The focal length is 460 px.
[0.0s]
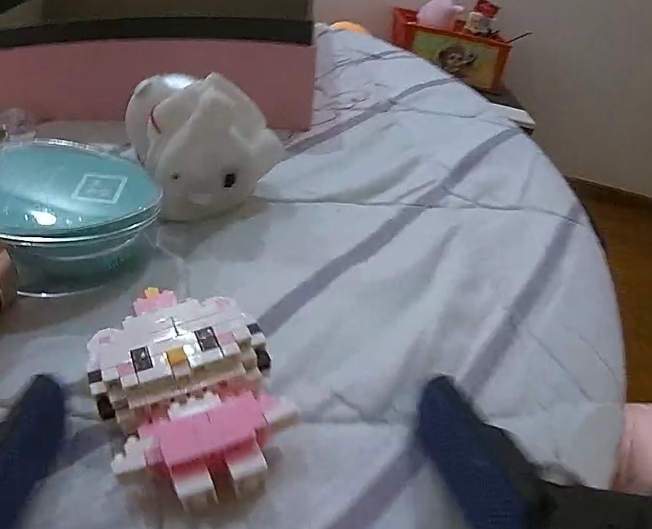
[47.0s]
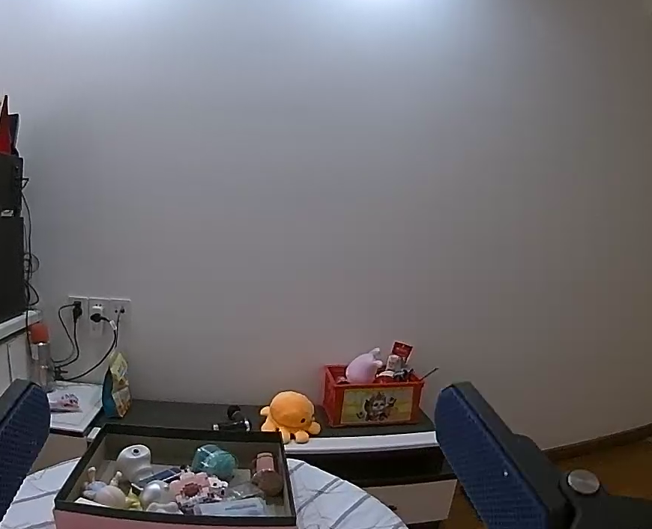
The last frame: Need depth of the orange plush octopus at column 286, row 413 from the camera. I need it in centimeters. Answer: 142.3
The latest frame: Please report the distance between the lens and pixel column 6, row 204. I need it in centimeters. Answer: 129.4
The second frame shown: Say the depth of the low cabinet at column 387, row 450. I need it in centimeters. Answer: 139.6
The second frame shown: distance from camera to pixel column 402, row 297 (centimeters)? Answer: 177.7
